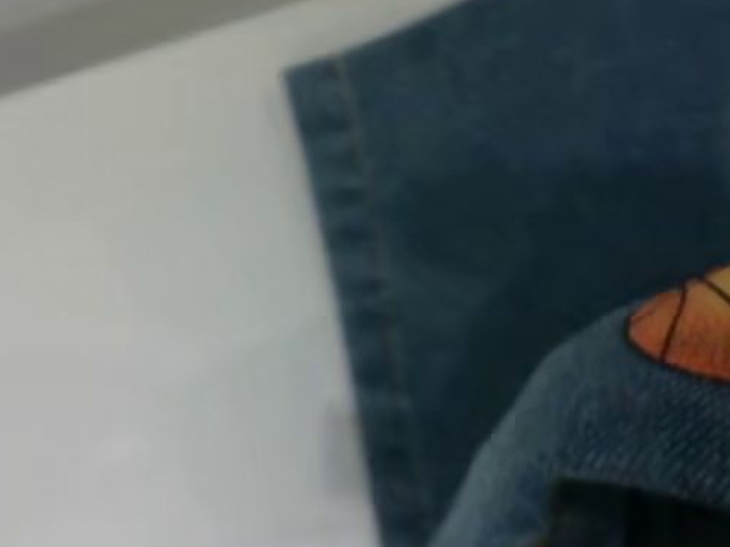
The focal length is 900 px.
Question: Based on this photo, what's the distance between the surface at (378,349) and the surface at (459,437)?
Answer: around 0.035 metres

Question: Based on this photo, what's the distance between the surface at (470,131) and the surface at (121,149)?
Answer: around 0.109 metres

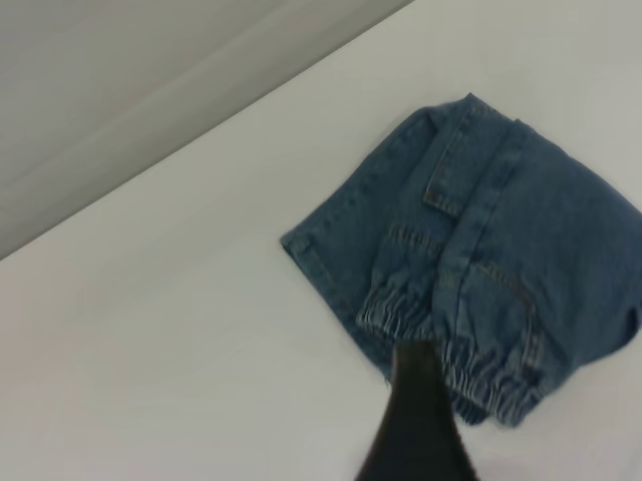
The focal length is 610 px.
Question: Based on this photo, what's the distance between the surface at (387,88) and the surface at (230,463)?
Answer: around 0.421 metres

Question: Based on this photo, what's the distance between the surface at (320,226) and the surface at (510,209)?
Answer: around 0.185 metres

